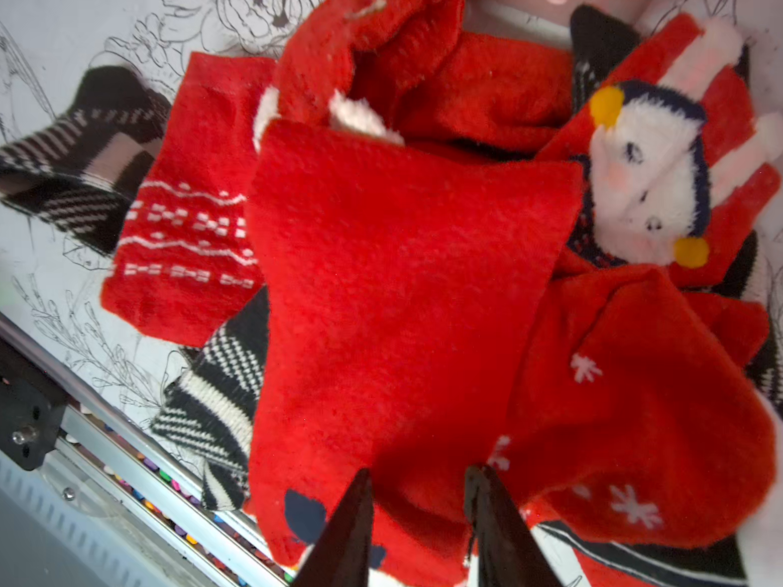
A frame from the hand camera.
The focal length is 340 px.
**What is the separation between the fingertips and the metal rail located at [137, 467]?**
0.255 m in a straight line.

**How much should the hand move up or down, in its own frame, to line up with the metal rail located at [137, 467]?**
It's 0.120 m down.

